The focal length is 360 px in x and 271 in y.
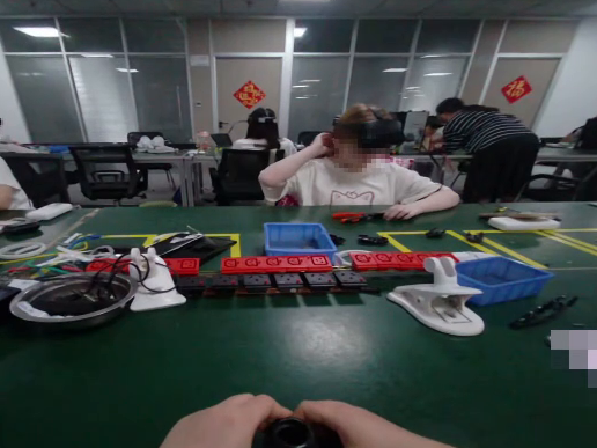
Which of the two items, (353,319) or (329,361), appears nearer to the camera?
(329,361)

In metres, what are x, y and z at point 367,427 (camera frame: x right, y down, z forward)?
(0.054, 0.211, 0.273)

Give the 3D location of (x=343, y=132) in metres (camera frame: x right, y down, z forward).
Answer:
(0.142, -0.400, 1.290)

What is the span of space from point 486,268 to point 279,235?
414mm

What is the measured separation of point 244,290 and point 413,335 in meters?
0.26

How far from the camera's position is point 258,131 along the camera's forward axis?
2431 mm

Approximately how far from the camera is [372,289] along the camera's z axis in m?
0.63

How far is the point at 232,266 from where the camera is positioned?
0.62 metres

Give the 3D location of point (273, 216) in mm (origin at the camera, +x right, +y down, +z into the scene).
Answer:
(-89, -33, 1260)

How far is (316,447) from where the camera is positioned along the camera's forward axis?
263 millimetres

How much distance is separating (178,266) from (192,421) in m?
0.40

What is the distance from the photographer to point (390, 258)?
0.68m

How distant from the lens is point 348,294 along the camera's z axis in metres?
0.61

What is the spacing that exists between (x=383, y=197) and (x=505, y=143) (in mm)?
2555

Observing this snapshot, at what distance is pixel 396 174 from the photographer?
136.7cm

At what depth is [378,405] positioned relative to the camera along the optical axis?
1.192 ft

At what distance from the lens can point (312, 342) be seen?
461 millimetres

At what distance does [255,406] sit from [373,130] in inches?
44.36

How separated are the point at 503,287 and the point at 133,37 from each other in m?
6.01
